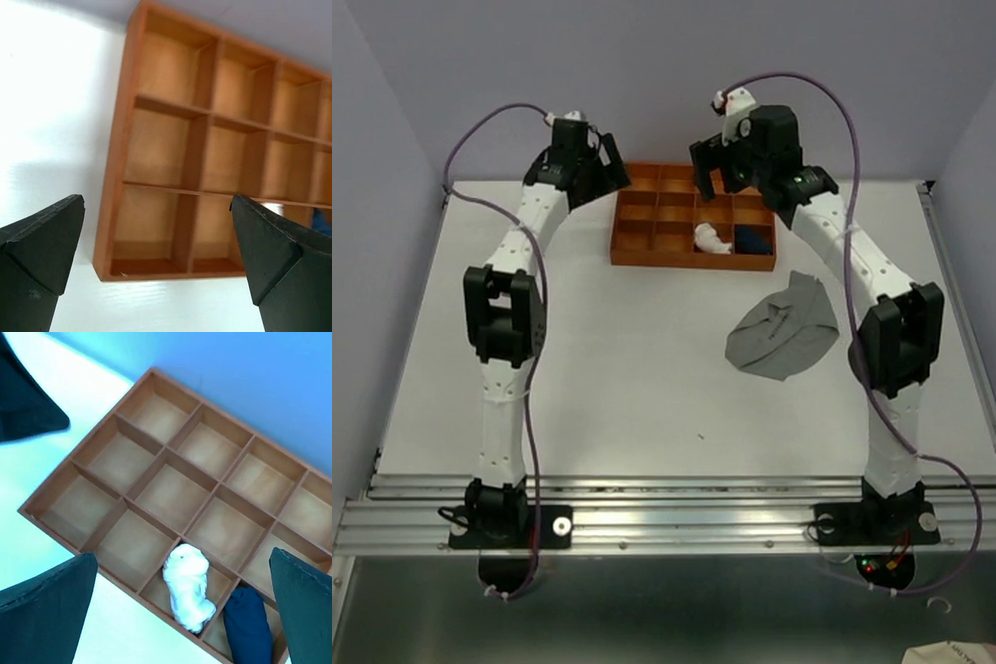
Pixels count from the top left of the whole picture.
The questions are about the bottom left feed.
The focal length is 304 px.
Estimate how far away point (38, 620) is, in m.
0.095
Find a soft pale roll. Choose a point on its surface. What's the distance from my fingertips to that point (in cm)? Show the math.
Where the fingertips would meet: at (182, 557), depth ≈ 14.9 cm
Soft pale roll: at (188, 589), depth ≈ 34.3 cm
Forward = object depth − fingertip depth = 34.3 − 14.9 = 19.4 cm
Right of the fingertips ≈ 0.0 cm
Down from the fingertips ≈ 6.1 cm
Distance = √(forward² + right² + down²) = √(19.4² + 0.0² + 6.1²) = 20.3 cm
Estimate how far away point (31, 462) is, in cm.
41.4
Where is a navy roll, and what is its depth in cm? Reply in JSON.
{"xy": [249, 632], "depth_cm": 32.9}
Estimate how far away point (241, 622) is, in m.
0.334
